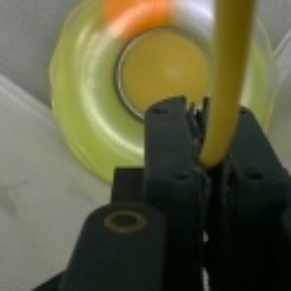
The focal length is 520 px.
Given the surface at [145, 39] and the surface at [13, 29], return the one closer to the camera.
surface at [145, 39]
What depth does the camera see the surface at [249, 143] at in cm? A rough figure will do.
9
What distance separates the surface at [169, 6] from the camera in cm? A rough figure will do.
19
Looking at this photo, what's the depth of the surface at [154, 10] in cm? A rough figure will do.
19
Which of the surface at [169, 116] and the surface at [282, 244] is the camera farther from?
surface at [169, 116]
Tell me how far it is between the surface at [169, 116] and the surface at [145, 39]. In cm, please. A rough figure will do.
9
